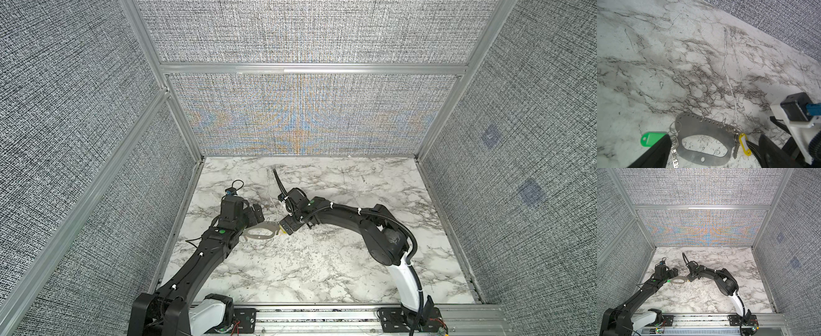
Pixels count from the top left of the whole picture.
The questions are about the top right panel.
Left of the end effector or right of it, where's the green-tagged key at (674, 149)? Left
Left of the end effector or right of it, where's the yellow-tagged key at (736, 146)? Right
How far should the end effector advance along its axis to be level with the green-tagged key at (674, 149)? 5.2 cm
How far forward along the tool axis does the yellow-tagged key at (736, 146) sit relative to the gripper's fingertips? 7.8 cm
